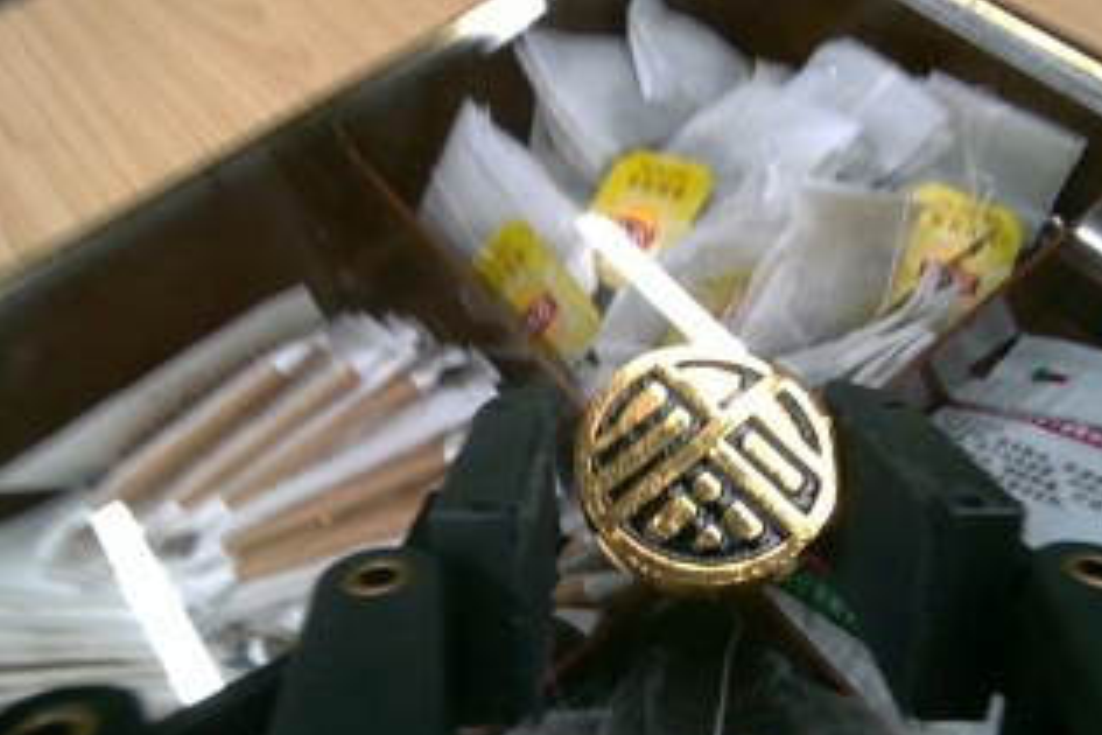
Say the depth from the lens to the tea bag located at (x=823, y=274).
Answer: Estimated at 15.1 centimeters.
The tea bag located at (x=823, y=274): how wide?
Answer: Maybe 2.4 centimeters.
